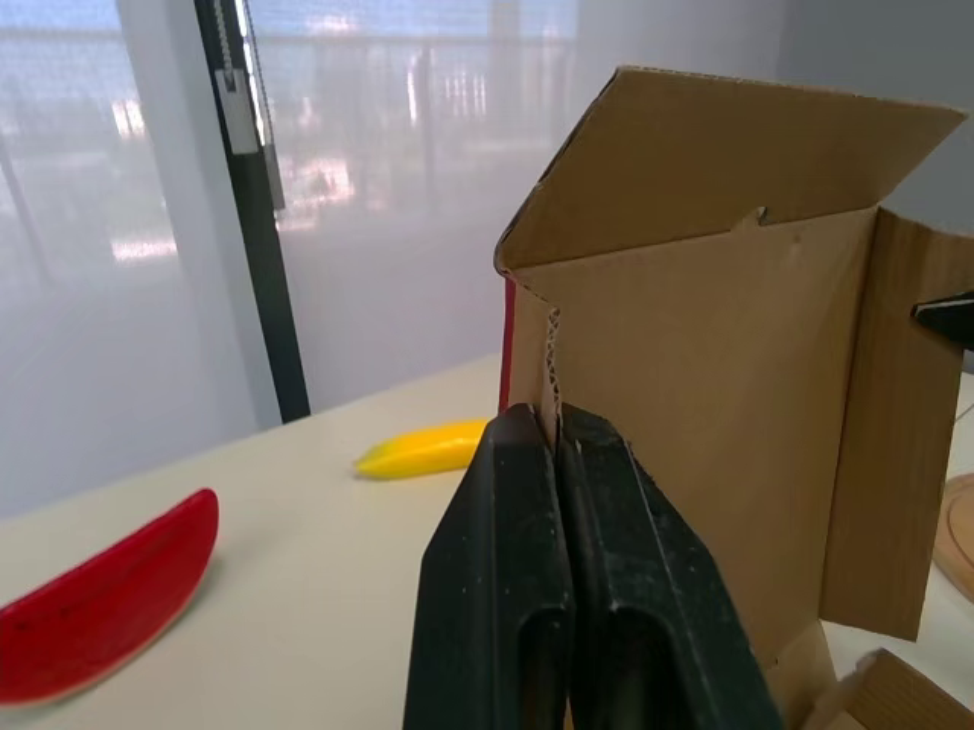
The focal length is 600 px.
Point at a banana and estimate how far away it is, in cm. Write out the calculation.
Location: (445, 447)
Edges: (419, 431), (426, 473)
Apparent span = √((426 - 419)² + (473 - 431)²) = 43 px
Actual span ≈ 3.3 cm
Distance from the camera = focal length · actual span / apparent span = 600 · 3.3 / 43 = 46.0 cm
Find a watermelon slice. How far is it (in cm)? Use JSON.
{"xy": [85, 622], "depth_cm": 28.8}
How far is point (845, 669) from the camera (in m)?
0.26
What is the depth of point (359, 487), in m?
0.44
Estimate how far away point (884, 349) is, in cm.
22.0
